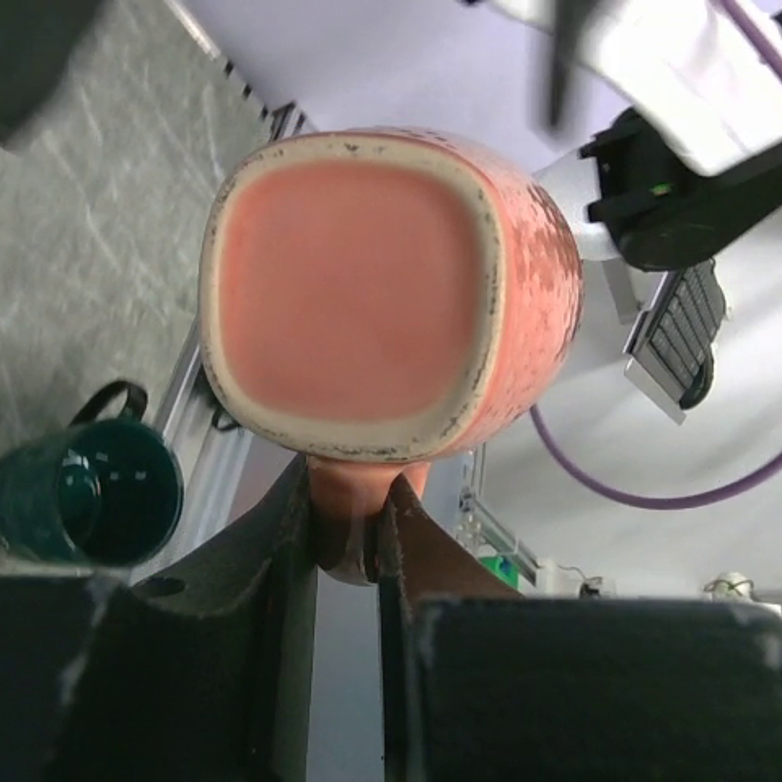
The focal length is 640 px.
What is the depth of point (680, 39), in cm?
27.3
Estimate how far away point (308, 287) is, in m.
0.084
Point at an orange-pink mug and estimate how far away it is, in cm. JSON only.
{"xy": [393, 289], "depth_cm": 8.2}
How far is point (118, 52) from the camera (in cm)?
52.9
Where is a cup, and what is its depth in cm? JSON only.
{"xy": [85, 496], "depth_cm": 42.5}
